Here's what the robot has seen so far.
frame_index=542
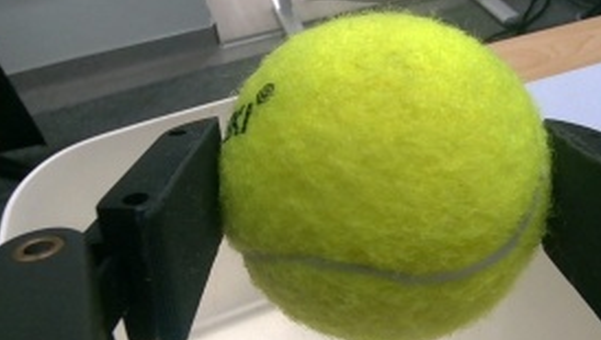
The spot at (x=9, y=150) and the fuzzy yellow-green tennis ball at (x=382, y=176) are 153.7 centimetres apart.
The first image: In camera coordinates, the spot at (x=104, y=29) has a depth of 172.1 centimetres.
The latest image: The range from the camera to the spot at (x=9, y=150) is 139.0 centimetres.
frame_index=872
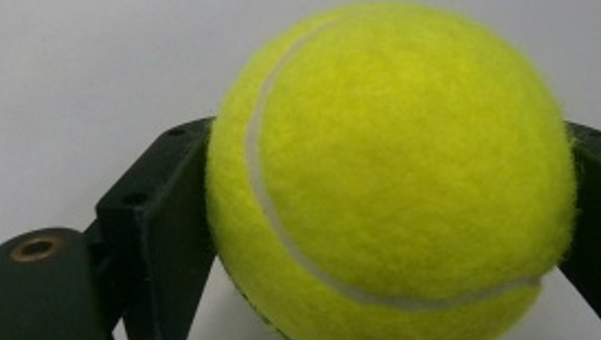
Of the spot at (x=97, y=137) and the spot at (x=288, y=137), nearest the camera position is the spot at (x=288, y=137).
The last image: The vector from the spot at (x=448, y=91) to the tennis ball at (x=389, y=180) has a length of 1.8 centimetres.
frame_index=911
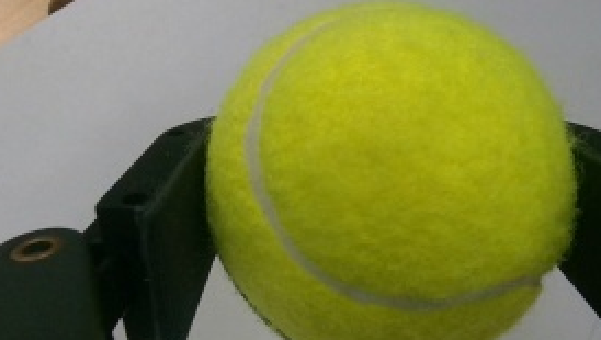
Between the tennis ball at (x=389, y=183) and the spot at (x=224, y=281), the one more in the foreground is the tennis ball at (x=389, y=183).
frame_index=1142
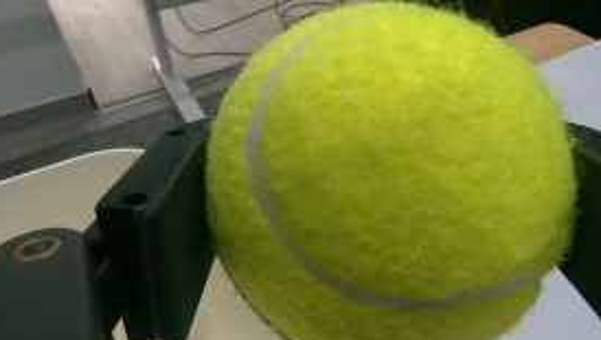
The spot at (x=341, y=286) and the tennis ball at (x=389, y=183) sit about 1.9 centimetres from each other.
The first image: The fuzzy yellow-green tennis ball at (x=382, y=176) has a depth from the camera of 8.2 centimetres.
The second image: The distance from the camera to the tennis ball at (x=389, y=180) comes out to 7.6 centimetres.
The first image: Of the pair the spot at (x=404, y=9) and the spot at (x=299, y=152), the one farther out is the spot at (x=404, y=9).
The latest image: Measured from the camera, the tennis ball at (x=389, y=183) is 7.6 centimetres away.
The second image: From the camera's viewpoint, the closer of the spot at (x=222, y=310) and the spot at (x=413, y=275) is the spot at (x=413, y=275).
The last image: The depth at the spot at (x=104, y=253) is 8.2 centimetres.
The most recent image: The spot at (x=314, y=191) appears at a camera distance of 7.8 centimetres.
